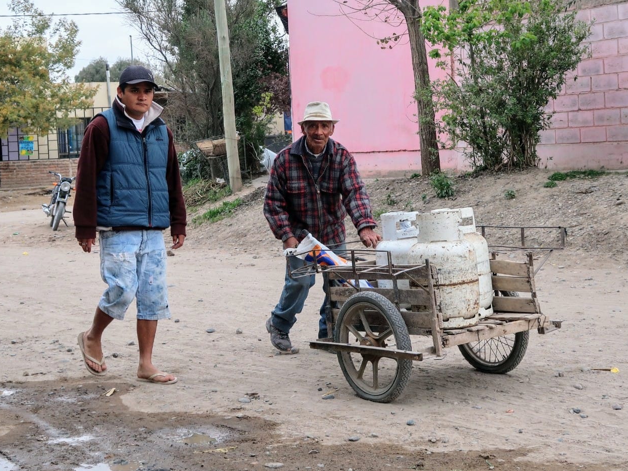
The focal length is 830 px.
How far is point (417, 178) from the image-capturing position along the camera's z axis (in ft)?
49.8

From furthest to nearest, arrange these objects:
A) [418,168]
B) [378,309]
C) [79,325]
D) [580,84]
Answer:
[418,168] → [580,84] → [79,325] → [378,309]

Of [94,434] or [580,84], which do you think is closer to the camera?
[94,434]

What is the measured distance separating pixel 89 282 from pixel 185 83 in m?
10.8

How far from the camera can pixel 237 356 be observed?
667cm

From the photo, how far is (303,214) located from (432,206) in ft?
24.4

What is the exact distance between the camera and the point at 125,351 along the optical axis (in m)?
6.96

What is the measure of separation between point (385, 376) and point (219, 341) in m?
1.99

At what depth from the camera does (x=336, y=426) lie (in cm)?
474

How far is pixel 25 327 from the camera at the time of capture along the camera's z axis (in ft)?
26.8

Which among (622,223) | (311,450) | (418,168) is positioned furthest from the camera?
(418,168)

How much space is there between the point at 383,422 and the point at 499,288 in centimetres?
132

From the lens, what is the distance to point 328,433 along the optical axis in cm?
463

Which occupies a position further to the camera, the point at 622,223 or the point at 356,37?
the point at 356,37

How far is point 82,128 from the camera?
127 ft

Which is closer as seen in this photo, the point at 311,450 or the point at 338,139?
the point at 311,450

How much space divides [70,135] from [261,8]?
17.7 m

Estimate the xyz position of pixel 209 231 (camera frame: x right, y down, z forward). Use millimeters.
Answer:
(-2087, -86, 16578)

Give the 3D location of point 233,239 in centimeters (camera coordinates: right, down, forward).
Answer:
(-149, 7, 1540)

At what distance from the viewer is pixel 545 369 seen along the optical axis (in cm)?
581

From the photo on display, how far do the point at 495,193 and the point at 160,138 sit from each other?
26.9 feet

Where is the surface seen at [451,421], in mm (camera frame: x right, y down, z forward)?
(776, 1051, 4746)

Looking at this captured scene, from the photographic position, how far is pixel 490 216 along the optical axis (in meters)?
12.4
